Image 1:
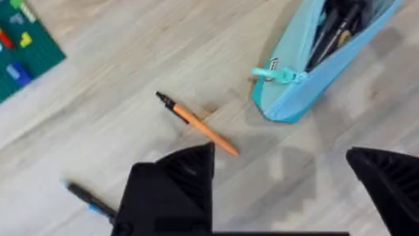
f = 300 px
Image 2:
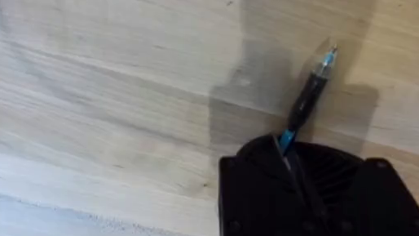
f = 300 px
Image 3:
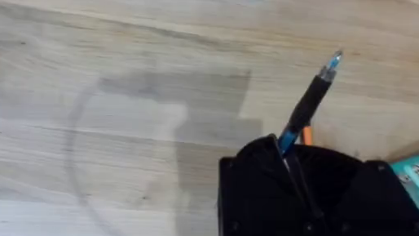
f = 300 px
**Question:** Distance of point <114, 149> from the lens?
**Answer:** 36.6cm

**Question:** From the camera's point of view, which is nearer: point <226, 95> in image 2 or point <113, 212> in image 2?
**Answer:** point <226, 95> in image 2

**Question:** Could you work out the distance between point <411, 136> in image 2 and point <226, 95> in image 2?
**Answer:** 12.6cm

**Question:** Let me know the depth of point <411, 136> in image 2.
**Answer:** 19.4cm

